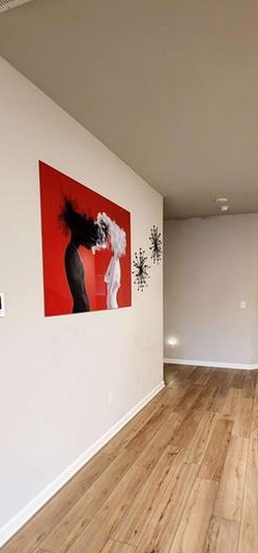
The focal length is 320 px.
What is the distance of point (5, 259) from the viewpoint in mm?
1770

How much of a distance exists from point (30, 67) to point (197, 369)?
15.1 ft

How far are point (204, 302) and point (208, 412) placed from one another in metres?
2.46

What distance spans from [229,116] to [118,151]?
3.25 feet

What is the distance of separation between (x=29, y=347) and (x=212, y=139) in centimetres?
215

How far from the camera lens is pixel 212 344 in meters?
5.41

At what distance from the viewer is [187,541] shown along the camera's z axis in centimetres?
154

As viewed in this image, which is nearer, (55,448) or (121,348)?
(55,448)

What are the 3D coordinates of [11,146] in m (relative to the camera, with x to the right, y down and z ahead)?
(-0.62, -0.67, 1.87)

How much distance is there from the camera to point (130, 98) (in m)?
2.21

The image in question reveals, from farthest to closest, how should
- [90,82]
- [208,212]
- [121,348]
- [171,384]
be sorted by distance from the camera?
1. [208,212]
2. [171,384]
3. [121,348]
4. [90,82]

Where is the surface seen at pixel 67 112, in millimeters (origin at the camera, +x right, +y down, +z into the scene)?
(-402, -1073, 2370)

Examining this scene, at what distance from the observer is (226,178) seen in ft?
12.0

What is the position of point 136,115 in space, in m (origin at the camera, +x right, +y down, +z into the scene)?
(0.06, -1.08, 2.40)

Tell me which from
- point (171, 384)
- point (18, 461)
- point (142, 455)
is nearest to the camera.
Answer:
point (18, 461)

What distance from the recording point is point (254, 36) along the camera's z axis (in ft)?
5.53

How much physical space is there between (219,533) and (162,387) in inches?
102

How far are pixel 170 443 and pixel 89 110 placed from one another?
8.70ft

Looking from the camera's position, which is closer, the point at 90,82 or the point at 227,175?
the point at 90,82

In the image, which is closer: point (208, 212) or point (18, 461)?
point (18, 461)

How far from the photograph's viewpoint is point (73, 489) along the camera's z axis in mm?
2041

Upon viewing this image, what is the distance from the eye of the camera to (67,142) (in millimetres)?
2373

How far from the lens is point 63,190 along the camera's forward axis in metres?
2.28
